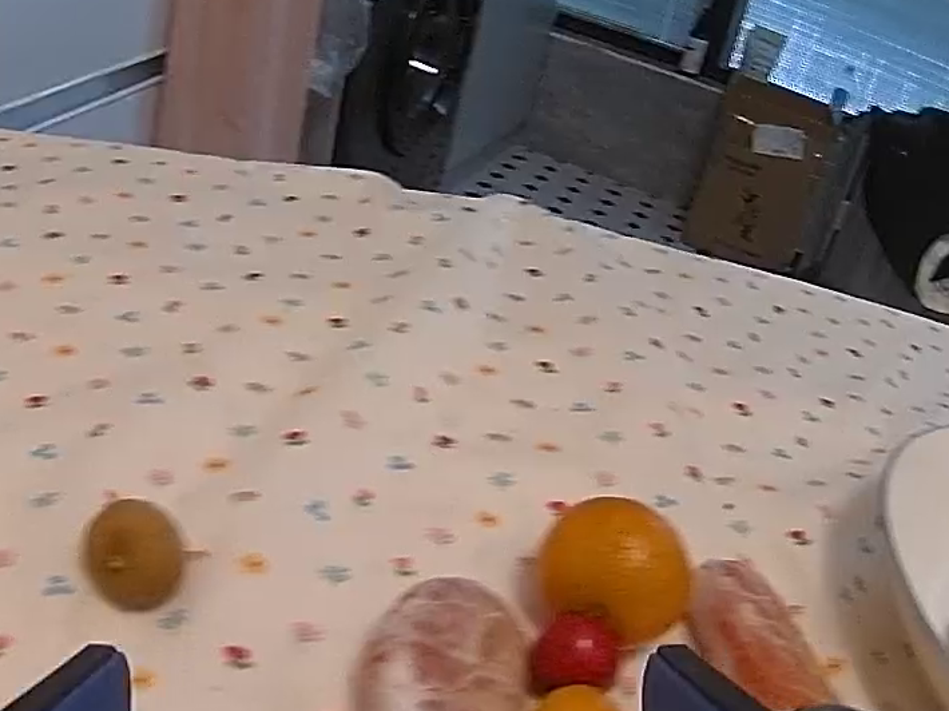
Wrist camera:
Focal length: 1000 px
<question>If a pan meant to centre the brown-green round fruit at (130,543) went the wrong way, which edge of the view would the brown-green round fruit at (130,543) drift toward, left or right?</question>
<answer>Left.</answer>
<question>To slide the brown-green round fruit at (130,543) to the nearest side edge of the photo, which way should it move, right or left?</question>
<answer>Left.</answer>
